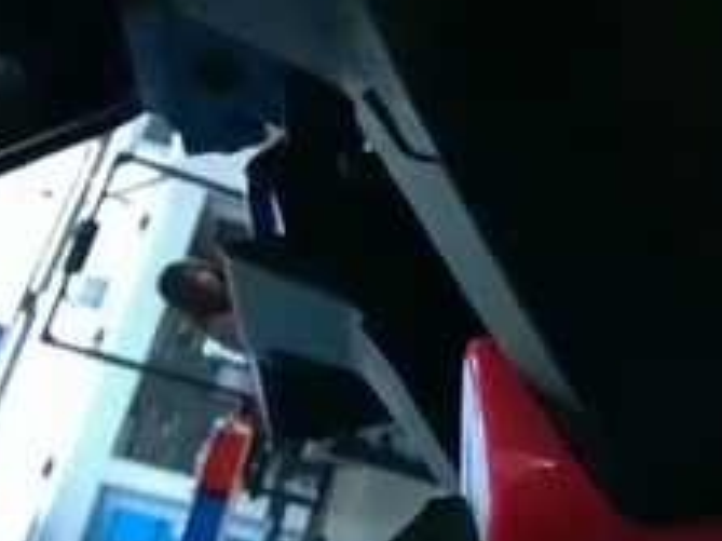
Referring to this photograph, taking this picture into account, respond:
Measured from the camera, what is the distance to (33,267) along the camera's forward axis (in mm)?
4133

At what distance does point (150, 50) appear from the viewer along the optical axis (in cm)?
15.5

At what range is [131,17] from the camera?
0.155 m

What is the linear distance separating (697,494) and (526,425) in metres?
0.015

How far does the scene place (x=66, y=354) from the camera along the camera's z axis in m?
4.080

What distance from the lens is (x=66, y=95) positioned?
161 mm

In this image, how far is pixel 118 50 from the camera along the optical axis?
16.0 centimetres

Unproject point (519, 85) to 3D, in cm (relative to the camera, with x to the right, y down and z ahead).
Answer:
(1.3, -1.5, 8.6)

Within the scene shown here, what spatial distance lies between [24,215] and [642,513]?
427.5 centimetres

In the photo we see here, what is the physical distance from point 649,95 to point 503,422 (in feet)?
0.097

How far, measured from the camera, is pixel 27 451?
3.970m

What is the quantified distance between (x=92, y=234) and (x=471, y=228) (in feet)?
13.799

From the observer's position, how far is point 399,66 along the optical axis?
87 mm

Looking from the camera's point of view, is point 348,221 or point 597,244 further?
point 348,221

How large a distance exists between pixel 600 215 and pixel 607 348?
1.1 centimetres

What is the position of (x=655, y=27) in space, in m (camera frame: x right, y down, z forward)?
(0.024, -0.020, 0.086)

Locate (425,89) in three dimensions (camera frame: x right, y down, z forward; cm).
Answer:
(0.6, -1.4, 8.6)

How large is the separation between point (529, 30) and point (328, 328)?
0.235ft

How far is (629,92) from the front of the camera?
0.085 m
